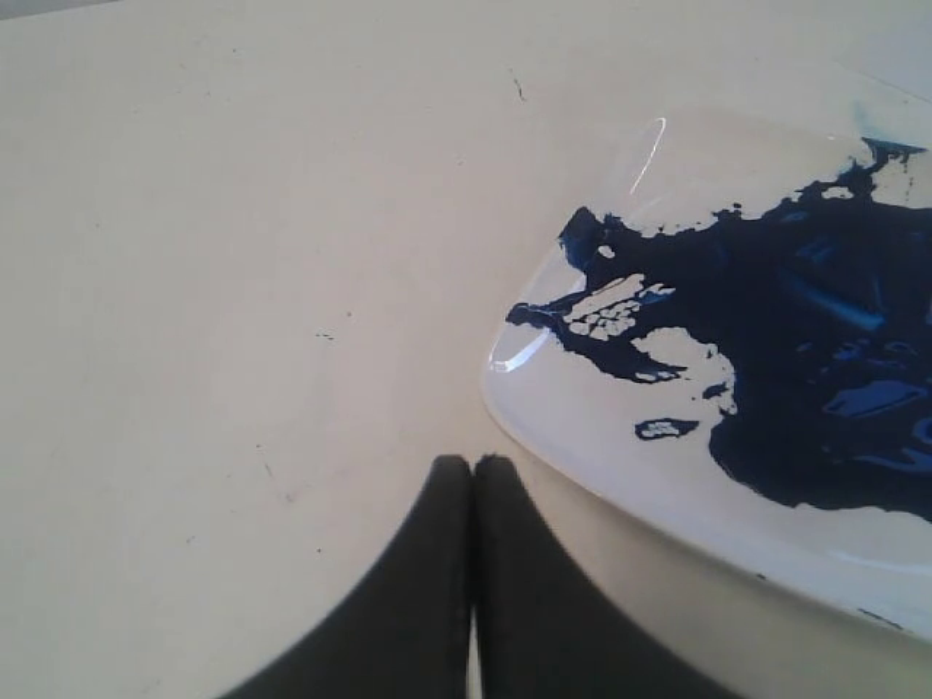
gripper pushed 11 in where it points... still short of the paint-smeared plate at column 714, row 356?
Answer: no
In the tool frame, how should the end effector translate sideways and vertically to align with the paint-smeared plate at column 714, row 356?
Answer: 3.9 in right and 1.7 in down
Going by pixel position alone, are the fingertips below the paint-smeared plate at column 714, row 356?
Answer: yes
